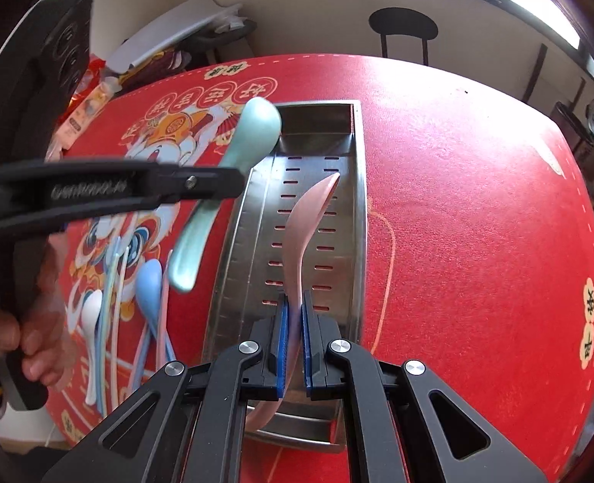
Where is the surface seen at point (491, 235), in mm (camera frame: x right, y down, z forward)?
(184, -6, 168)

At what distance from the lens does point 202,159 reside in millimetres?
262

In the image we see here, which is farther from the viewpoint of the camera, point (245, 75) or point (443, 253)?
point (245, 75)

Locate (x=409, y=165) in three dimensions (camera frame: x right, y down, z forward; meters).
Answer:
(0.113, -0.077, 0.211)

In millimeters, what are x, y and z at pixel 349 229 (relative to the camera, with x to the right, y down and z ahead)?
(43, -10, 194)

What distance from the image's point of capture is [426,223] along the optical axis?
0.185 m

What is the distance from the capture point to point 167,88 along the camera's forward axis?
40.2cm

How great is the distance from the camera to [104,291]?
209 millimetres

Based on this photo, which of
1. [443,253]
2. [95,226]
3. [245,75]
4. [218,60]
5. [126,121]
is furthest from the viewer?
[218,60]

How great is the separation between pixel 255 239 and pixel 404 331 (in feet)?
0.465

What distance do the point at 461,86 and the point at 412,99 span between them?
0.445ft

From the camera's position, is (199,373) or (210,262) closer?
(199,373)

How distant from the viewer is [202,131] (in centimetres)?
28.8

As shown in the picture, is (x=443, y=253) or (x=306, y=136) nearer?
(x=443, y=253)

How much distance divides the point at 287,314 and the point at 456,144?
0.263 metres

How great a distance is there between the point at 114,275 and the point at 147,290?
8.6 cm

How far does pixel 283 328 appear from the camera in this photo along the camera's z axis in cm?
9.4

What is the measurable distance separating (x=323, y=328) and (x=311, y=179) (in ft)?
0.524

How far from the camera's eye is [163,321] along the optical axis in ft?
0.562

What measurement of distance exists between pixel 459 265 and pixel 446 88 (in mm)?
296

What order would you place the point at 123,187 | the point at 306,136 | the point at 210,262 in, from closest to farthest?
the point at 123,187
the point at 210,262
the point at 306,136

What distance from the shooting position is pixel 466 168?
19.9 cm

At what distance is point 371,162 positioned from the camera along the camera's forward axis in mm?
218
